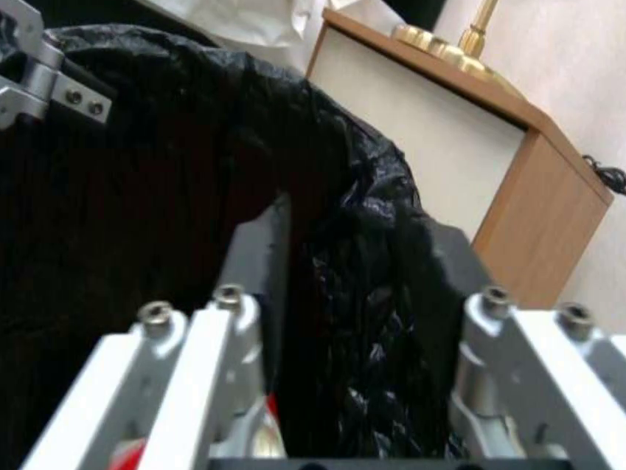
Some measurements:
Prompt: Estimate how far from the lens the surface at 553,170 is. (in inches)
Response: About 14.8 in

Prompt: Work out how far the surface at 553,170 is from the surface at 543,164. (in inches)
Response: About 1.0 in

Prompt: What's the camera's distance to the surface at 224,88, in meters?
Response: About 0.194 m

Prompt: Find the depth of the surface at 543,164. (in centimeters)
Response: About 36.1 cm

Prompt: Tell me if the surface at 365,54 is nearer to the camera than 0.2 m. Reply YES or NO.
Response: NO

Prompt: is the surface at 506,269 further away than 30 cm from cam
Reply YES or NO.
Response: YES

